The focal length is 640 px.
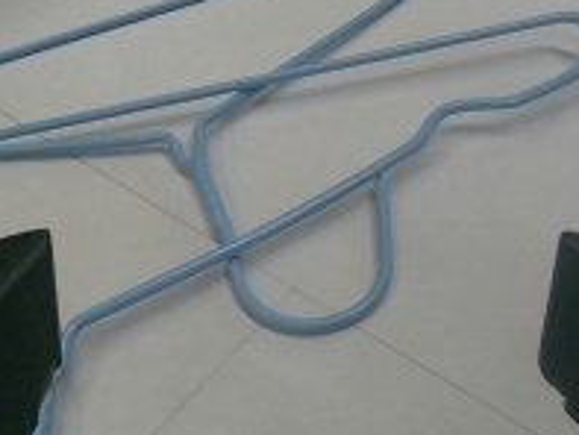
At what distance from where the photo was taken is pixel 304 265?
0.646 ft

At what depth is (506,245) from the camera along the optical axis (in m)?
0.197

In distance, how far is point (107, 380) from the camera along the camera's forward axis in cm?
17.5

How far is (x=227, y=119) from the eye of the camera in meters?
0.247

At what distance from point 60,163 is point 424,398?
158 mm

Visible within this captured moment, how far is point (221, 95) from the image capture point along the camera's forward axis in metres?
0.260

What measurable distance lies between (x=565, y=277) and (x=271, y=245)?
0.116 metres

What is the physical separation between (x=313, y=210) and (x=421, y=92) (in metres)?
0.073

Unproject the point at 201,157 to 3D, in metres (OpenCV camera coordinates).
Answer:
(-0.032, -0.022, 0.229)

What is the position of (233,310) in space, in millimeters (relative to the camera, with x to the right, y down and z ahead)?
(-17, 28, 188)

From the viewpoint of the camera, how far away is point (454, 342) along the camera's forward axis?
0.176 metres

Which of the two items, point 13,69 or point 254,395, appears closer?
point 254,395

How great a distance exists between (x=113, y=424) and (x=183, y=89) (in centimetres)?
14.1

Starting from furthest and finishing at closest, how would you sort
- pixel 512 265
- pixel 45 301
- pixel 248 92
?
pixel 248 92, pixel 512 265, pixel 45 301

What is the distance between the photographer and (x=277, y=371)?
0.569 feet

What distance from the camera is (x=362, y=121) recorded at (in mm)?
240

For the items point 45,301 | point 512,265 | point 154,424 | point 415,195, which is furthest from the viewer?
point 415,195

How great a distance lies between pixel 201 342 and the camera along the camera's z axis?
18.1 centimetres

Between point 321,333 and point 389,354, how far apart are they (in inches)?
0.76

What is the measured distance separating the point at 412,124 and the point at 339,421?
4.63 inches

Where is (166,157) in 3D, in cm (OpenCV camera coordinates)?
(-4.6, -2.2, 23.6)

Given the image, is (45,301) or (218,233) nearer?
(45,301)

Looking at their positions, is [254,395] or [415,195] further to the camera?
[415,195]
